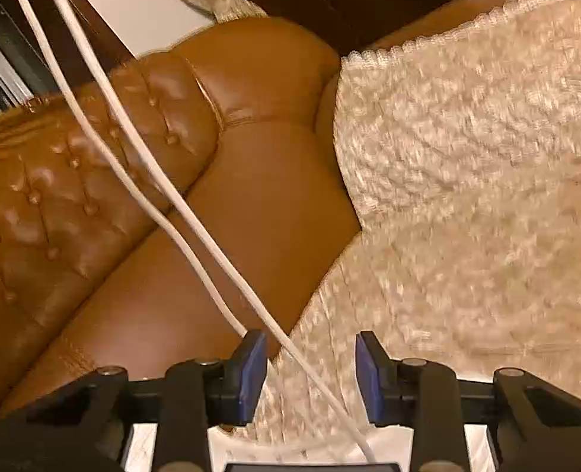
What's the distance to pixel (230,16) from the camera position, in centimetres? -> 165.9 centimetres
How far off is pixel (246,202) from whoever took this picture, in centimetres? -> 71.4 centimetres
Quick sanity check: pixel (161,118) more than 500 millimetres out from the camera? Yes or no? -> yes
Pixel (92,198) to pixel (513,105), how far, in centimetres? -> 63.2 centimetres
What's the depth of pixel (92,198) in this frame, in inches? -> 25.6 inches
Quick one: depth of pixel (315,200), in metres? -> 0.747 metres
